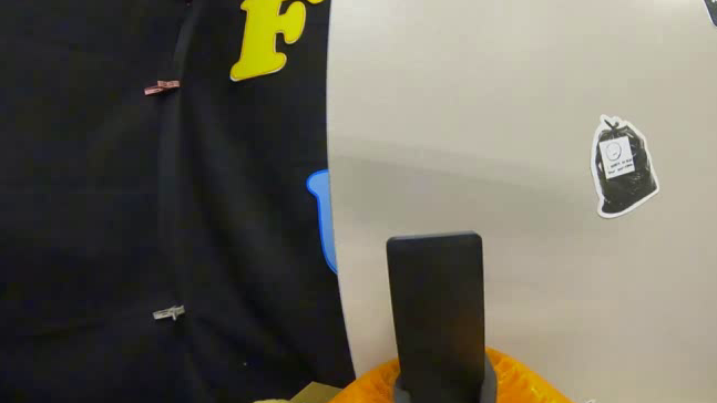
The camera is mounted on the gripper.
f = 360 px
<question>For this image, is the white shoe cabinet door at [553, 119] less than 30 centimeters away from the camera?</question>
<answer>yes</answer>
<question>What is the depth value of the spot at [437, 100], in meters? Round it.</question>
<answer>Maybe 0.14 meters.</answer>
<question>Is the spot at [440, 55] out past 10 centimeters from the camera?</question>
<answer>yes</answer>
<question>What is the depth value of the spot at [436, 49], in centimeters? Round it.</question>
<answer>Maybe 14 centimeters.</answer>
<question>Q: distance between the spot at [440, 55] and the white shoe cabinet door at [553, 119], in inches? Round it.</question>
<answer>It's about 2 inches.</answer>
